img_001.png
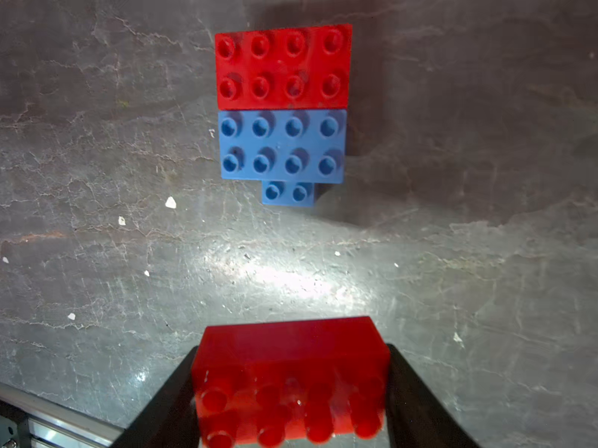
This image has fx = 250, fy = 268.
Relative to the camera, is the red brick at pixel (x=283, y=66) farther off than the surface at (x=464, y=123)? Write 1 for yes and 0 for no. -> 0
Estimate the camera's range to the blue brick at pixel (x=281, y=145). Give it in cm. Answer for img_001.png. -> 12.1 centimetres
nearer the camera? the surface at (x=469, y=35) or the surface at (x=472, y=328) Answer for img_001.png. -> the surface at (x=469, y=35)
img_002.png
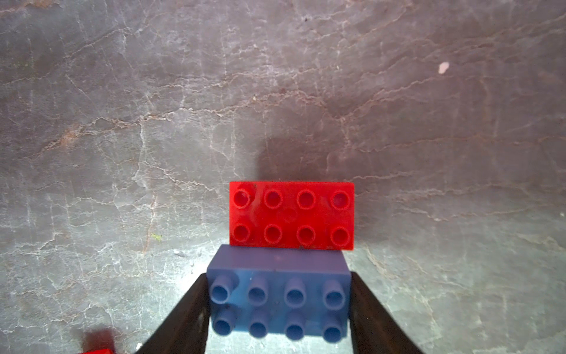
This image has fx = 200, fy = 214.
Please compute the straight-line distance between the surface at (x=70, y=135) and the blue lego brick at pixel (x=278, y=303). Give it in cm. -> 19.3 centimetres
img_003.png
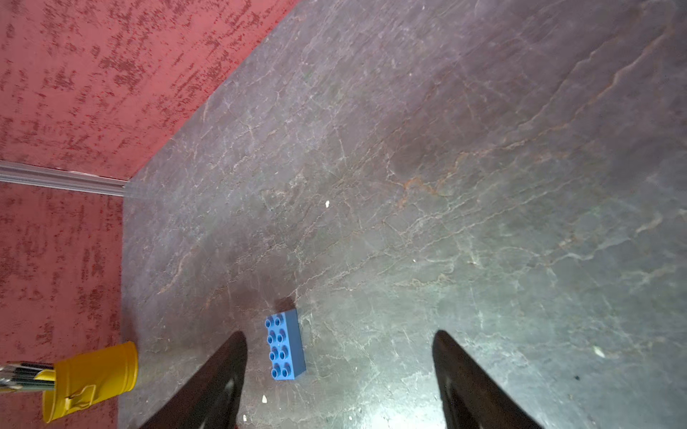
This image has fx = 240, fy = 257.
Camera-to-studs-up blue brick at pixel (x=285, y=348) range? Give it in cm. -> 26.4 centimetres
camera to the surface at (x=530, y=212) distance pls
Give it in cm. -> 17.4 centimetres
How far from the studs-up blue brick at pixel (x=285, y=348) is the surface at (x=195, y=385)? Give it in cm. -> 21.7 centimetres
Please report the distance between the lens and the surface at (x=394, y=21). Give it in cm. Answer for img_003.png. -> 25.1 centimetres
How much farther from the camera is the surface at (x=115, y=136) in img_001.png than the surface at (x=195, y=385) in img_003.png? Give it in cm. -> 11.0 centimetres
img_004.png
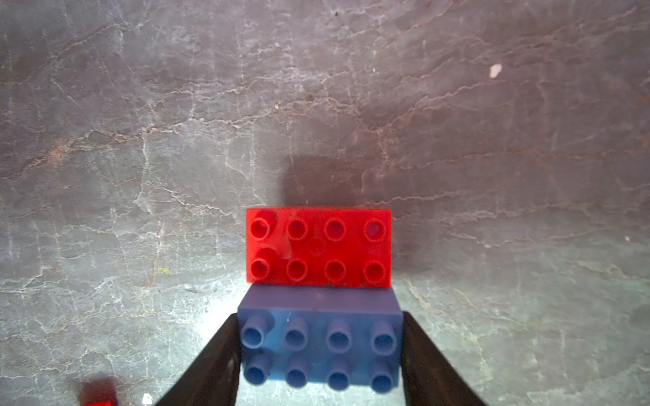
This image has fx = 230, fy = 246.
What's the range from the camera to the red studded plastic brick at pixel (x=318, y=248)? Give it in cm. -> 9.7 centimetres
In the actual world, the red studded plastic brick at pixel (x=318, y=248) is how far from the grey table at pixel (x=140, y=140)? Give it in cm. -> 13.3 centimetres
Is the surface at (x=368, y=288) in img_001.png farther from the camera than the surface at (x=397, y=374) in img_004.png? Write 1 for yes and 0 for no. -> 1
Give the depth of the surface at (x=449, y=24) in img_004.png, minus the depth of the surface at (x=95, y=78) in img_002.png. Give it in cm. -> -2.4 centimetres
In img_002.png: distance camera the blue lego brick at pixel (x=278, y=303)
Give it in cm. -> 8.6 centimetres
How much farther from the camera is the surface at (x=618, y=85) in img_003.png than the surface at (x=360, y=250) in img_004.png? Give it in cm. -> 6.0 centimetres
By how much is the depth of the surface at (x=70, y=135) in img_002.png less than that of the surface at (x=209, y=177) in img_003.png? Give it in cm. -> 27.0 centimetres
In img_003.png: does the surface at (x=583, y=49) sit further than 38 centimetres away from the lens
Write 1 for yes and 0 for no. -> 0
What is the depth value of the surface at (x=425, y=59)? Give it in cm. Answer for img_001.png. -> 13.5 centimetres
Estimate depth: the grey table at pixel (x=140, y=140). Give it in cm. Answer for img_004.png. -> 14.3 centimetres
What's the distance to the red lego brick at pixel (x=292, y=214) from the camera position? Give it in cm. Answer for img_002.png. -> 9.9 centimetres
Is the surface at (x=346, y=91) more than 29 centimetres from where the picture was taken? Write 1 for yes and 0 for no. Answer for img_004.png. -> 0
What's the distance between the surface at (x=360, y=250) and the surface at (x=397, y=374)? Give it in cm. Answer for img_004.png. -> 4.3 centimetres
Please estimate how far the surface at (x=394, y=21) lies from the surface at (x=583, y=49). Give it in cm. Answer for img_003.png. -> 16.1 centimetres
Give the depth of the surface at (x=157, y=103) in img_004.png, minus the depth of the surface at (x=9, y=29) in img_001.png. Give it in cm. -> -3.2 centimetres
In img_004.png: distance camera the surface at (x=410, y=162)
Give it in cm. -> 13.1 centimetres
